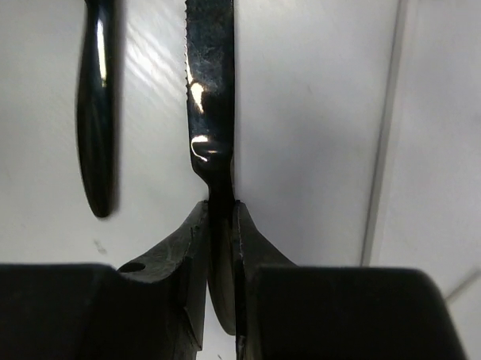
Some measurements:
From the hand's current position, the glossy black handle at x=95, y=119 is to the left.
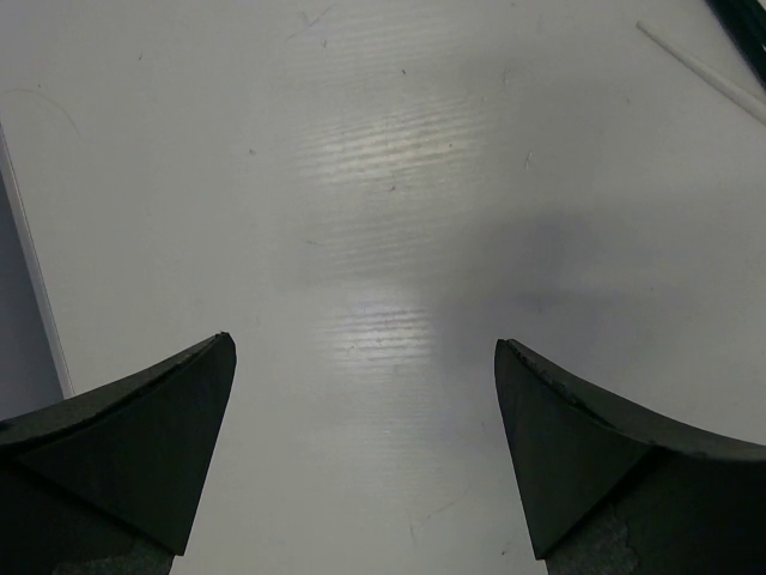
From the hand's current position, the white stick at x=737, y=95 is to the right.
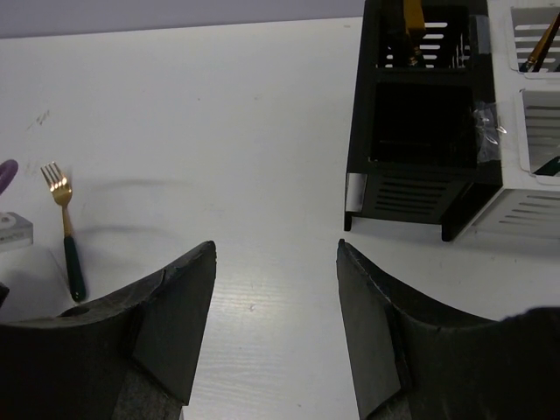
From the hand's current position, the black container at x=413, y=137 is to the right.
